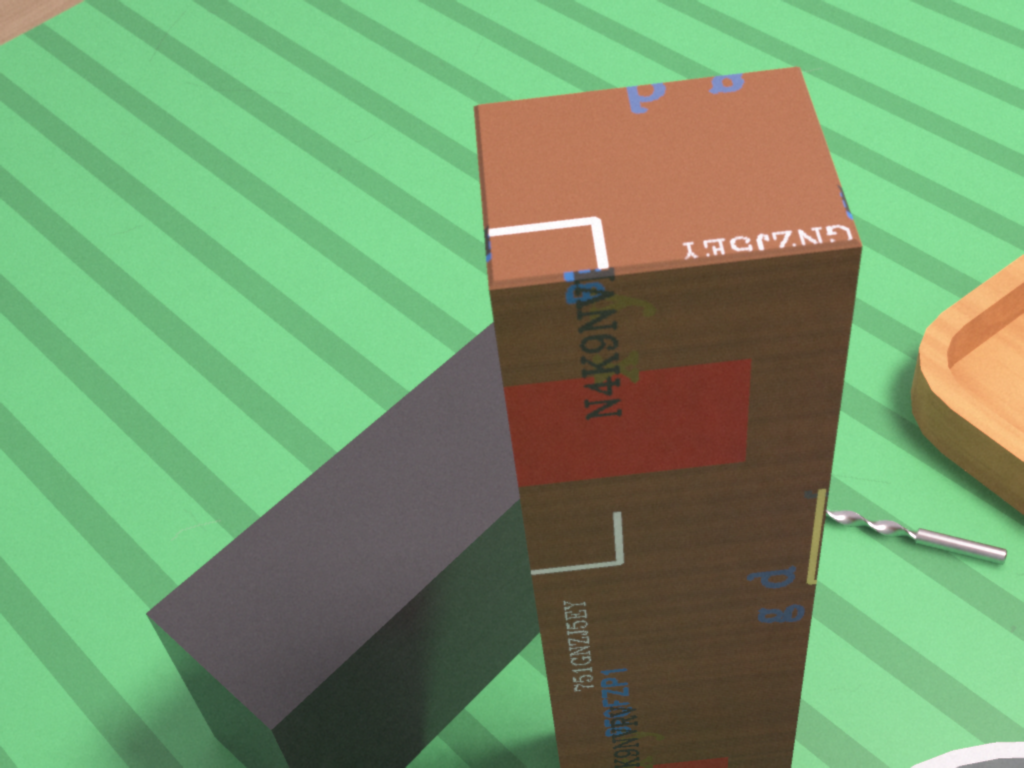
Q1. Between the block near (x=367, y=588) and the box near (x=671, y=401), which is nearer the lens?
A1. The box.

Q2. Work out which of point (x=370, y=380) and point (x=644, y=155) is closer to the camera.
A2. Point (x=644, y=155).

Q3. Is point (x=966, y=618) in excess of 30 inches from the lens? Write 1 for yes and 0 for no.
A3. 0

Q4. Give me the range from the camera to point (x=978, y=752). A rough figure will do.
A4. 10 inches.

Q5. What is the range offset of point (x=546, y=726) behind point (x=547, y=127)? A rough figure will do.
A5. 6 inches.

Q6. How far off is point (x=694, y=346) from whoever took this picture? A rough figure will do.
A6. 7 inches.

